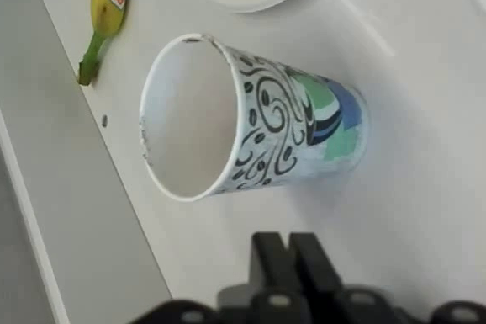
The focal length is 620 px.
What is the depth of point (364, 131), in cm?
35.7
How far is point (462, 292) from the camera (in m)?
0.316
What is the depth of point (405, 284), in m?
0.343
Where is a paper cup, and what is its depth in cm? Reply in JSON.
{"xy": [253, 124], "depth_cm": 29.1}
